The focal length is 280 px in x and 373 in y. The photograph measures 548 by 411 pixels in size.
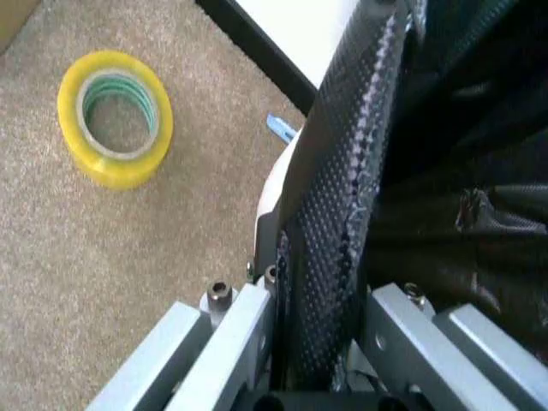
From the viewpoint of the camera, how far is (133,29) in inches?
15.37

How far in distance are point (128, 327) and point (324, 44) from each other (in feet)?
1.328

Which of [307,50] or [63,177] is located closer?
[63,177]

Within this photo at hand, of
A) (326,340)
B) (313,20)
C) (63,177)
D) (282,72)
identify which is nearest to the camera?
(326,340)

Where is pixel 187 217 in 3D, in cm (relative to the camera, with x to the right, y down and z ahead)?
(-12.2, 1.1, 39.2)

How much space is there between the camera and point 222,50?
46.2 centimetres

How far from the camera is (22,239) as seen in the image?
292 mm

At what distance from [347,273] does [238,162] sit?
38.6cm

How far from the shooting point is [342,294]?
79 mm

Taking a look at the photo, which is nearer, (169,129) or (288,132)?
(169,129)

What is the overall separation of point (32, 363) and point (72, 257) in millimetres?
85

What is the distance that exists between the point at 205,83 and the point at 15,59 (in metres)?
0.226

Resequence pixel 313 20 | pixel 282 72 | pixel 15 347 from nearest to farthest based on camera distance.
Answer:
1. pixel 15 347
2. pixel 313 20
3. pixel 282 72

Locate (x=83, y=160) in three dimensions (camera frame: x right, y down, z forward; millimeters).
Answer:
(-211, -39, 304)

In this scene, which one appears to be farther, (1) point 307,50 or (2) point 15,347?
(1) point 307,50

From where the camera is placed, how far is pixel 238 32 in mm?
462

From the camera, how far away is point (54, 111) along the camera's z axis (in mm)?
325

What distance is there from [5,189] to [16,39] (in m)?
0.134

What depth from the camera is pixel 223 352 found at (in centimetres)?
6.8

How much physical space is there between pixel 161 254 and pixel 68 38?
23.5 centimetres

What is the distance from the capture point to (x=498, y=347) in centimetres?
7.0

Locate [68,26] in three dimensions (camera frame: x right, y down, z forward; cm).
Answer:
(-26.1, -17.2, 34.7)

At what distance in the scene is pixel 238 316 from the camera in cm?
7.9
